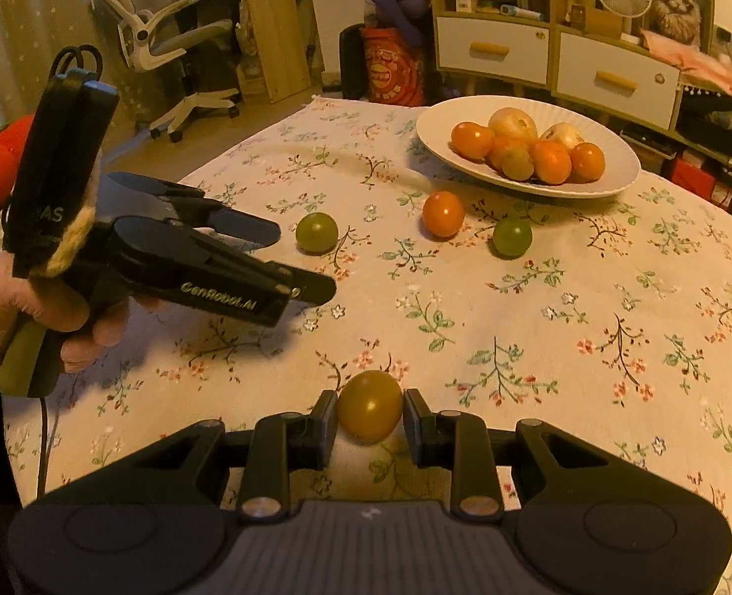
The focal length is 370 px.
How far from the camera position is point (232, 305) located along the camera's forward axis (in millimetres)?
141

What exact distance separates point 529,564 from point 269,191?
1.121ft

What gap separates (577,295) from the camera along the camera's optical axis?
0.659ft

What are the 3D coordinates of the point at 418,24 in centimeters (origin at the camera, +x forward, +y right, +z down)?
(102.1, 17.8, -95.8)

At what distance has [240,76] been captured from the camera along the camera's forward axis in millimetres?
1612

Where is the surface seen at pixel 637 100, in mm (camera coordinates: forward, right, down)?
(708, 749, -560)

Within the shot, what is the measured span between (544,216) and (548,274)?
0.212ft

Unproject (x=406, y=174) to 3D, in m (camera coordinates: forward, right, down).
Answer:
(0.302, 0.034, -0.105)

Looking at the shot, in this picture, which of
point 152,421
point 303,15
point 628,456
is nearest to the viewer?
point 628,456

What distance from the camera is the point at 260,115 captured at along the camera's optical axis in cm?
153.1

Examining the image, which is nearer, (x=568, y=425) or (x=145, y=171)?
(x=568, y=425)

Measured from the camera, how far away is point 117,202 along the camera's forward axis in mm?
147

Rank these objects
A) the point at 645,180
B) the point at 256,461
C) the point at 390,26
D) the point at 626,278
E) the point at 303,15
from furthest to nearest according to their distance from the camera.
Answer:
the point at 303,15
the point at 390,26
the point at 645,180
the point at 626,278
the point at 256,461

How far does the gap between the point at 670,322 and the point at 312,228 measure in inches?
9.86

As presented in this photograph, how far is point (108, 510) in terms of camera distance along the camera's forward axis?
0.044 m

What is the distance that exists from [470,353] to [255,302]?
114mm

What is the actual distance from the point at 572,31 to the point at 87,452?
1232 millimetres

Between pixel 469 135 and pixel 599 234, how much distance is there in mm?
132

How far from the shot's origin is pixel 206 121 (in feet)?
5.381

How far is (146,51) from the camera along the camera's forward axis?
44.50 inches

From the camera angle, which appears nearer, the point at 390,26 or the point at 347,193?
the point at 347,193

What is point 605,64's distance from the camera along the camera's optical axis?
2.310 feet

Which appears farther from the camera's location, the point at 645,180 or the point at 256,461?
the point at 645,180
